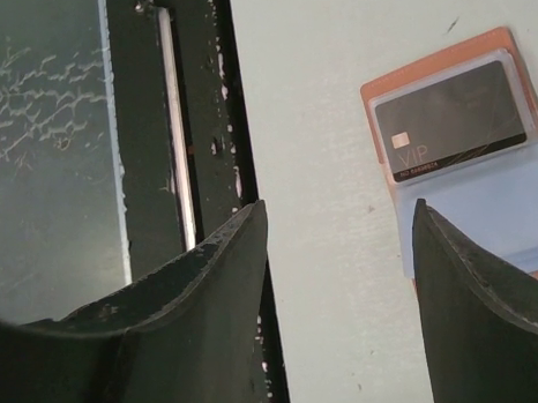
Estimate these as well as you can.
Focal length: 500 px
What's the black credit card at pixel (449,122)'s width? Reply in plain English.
I'd say 53mm.
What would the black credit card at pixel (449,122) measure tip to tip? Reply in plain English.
I'd say 85mm.
